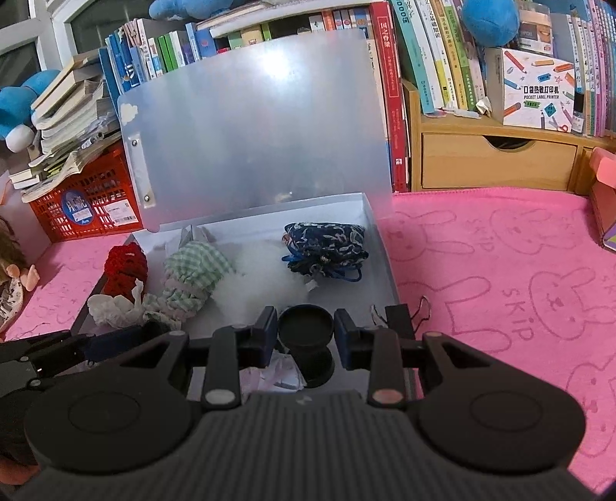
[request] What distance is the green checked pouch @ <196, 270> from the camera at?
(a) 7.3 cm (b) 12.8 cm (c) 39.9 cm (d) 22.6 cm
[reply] d
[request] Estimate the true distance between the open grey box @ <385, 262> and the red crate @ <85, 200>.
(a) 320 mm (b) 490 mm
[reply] b
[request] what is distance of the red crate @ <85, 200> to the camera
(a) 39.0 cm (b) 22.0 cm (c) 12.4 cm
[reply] a
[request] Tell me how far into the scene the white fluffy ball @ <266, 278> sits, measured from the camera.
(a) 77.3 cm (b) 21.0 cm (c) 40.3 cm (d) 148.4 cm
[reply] b
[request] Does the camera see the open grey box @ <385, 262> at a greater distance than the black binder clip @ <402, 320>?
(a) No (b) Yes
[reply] b
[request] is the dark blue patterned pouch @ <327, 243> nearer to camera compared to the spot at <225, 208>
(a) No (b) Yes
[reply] b
